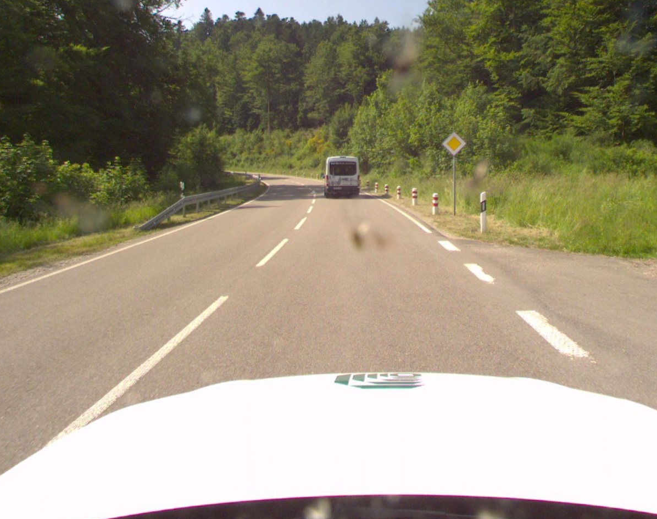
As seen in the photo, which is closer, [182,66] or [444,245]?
[444,245]

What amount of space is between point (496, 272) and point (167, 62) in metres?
53.7

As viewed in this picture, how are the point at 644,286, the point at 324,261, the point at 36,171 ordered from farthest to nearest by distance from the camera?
the point at 36,171 → the point at 324,261 → the point at 644,286

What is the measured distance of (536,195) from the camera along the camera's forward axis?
54.3 ft

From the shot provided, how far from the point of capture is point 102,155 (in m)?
42.7

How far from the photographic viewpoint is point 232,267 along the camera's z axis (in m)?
9.20

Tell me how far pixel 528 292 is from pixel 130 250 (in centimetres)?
880

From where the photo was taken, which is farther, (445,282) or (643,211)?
(643,211)

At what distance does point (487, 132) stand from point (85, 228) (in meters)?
22.4

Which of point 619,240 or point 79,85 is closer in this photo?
point 619,240

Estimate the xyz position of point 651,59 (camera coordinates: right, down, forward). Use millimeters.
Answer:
(20524, -12388, 30720)

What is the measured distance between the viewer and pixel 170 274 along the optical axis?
356 inches

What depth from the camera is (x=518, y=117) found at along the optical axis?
39611 millimetres

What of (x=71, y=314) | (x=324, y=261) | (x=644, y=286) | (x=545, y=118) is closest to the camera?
(x=71, y=314)

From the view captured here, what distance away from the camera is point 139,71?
4319cm

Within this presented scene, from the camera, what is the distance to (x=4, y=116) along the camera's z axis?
2769cm

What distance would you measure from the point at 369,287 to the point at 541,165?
20309 mm

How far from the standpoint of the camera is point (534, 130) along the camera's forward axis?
1530 inches

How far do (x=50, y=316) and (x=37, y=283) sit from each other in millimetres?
2713

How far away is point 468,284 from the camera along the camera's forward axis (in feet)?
23.5

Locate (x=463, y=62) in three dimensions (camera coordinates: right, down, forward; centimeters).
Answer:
(1175, -1679, 4348)

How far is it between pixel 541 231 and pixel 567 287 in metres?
6.60

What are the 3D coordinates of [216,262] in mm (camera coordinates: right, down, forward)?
(-1982, 2, 9886)
